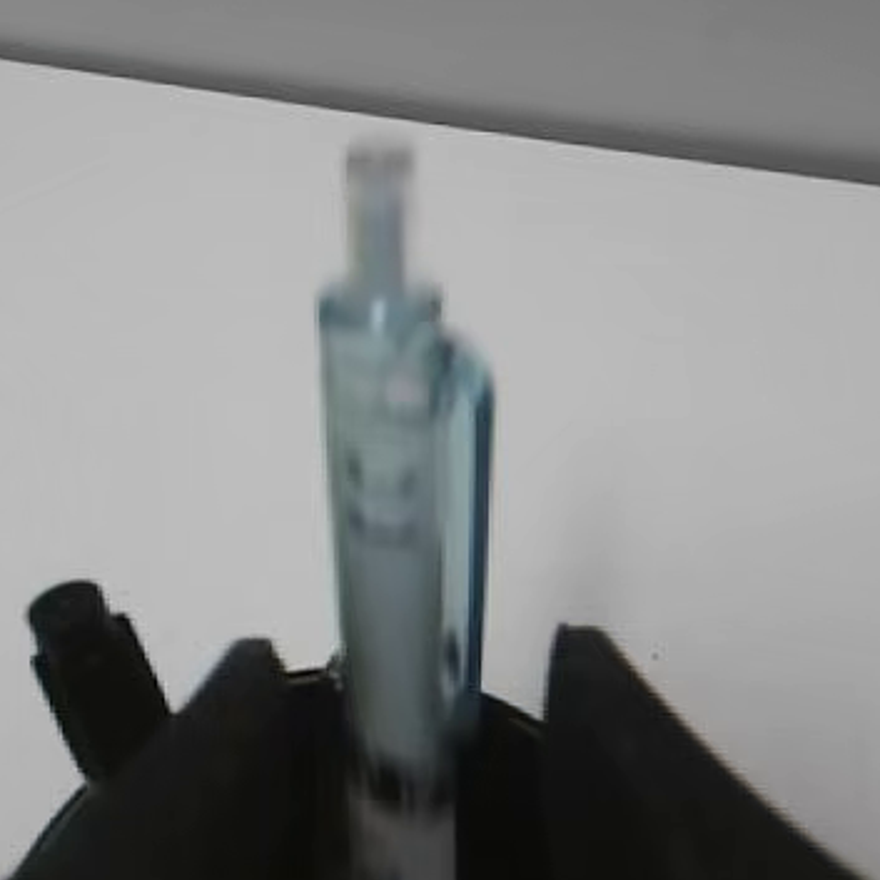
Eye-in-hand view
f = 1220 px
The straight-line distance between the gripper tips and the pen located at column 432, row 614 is 21 mm.
